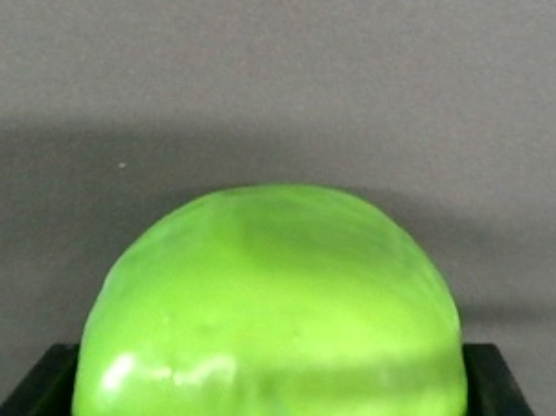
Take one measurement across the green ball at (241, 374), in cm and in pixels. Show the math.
Actual size ≈ 6.9 cm
Opposite edges: (78, 374), (463, 374)
Apparent size = 463 - 78 = 385 px
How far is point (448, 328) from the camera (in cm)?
13.3
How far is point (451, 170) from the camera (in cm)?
17.2
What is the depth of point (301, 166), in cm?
17.1
